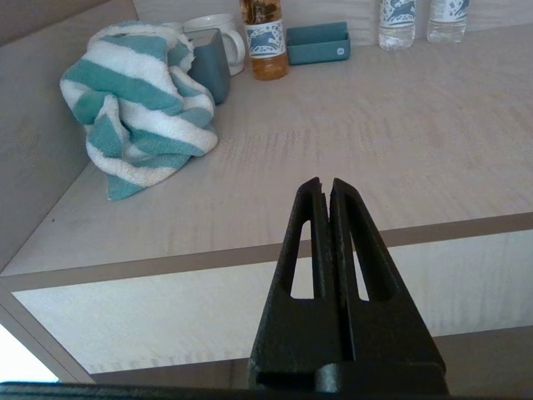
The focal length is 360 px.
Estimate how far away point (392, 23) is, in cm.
62.7
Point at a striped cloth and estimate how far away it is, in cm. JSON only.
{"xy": [140, 106], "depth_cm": 40.1}
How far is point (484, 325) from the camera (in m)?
0.367
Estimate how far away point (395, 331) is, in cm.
7.6
